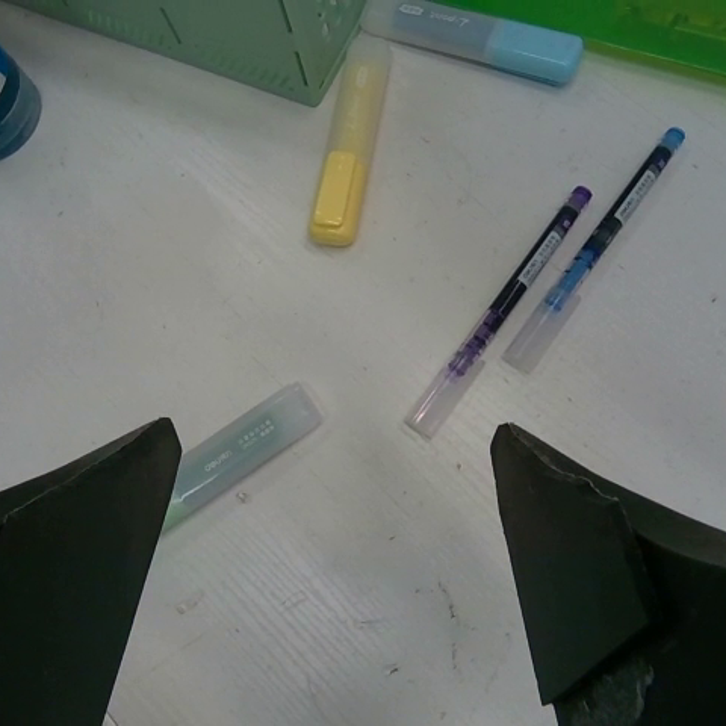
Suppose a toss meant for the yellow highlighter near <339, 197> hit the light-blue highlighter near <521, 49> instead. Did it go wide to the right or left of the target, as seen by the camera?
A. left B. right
B
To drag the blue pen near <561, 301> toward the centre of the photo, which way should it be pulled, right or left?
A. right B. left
B
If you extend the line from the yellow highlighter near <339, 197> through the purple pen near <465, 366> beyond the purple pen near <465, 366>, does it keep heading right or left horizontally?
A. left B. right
B
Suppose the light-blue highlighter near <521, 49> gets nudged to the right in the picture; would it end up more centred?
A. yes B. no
B
